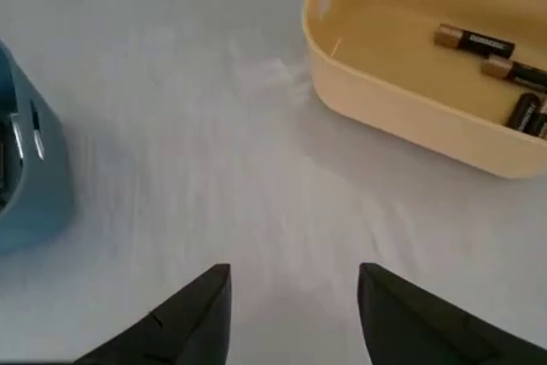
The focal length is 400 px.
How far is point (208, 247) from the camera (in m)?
0.222
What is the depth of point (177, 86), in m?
0.248
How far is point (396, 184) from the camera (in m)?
0.224
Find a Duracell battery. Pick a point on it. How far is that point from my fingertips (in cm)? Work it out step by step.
Where the fingertips would meet: pixel (298, 287), depth ~ 10.9 cm
Duracell battery: pixel (452, 37), depth ~ 23.2 cm
Forward = object depth - fingertip depth = 23.2 - 10.9 = 12.3 cm
Right of the fingertips ~ 10.3 cm
Down from the fingertips ~ -12.6 cm
Distance = sqrt(forward**2 + right**2 + down**2) = sqrt(12.3**2 + 10.3**2 + (-12.6)**2) = 20.4 cm
